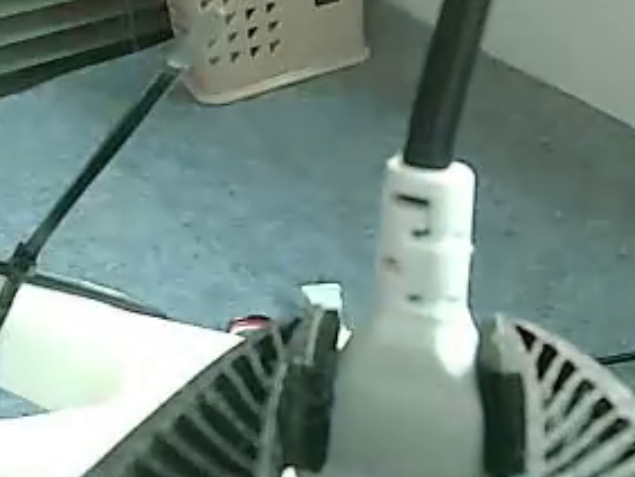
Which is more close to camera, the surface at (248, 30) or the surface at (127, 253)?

surface at (127, 253)

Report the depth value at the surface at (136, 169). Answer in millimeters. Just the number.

681

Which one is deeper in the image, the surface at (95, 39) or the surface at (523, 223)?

surface at (95, 39)

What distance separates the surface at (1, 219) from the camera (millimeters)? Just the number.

657

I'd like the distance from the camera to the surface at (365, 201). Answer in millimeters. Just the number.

640

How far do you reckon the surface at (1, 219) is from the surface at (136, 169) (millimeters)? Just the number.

84

